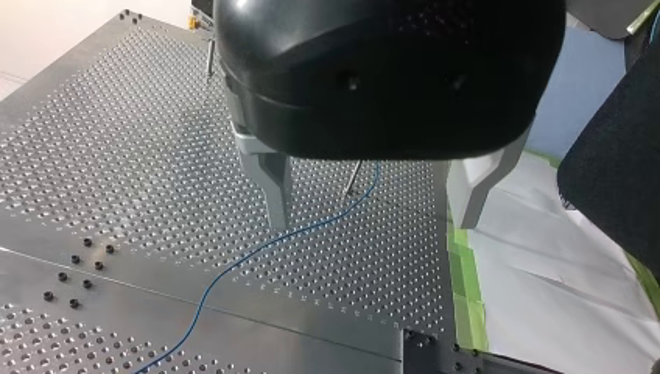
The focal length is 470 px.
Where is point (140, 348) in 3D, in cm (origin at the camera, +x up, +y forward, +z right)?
(-17.0, 55.2, -22.6)

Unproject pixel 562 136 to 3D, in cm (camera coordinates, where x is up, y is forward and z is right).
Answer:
(18.0, 130.8, 62.6)

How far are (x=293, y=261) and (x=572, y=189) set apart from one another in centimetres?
74.4

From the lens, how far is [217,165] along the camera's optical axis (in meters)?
0.816

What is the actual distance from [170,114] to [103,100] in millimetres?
115

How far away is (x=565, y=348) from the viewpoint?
0.755 m

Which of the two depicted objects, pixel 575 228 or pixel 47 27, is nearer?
pixel 575 228

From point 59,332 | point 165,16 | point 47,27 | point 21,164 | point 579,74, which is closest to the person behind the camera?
point 59,332

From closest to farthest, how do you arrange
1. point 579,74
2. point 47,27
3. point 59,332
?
point 59,332 → point 579,74 → point 47,27

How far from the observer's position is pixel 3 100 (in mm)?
779

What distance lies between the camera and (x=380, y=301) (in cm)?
70.8

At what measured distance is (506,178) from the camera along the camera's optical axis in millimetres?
1095

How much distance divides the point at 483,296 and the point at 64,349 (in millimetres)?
602

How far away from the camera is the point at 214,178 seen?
0.793 meters

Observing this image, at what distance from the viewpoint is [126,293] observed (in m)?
0.597

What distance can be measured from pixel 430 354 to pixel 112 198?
51.1cm

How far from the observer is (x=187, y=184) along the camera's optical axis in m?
0.766

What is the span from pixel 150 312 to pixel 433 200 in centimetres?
56.4

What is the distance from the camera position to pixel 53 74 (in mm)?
866

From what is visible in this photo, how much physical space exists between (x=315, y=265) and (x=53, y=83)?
1.894ft

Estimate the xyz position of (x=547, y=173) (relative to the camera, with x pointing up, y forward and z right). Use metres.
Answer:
(0.069, 1.173, 0.523)

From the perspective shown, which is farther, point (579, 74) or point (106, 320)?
point (579, 74)

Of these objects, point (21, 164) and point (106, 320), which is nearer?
point (106, 320)
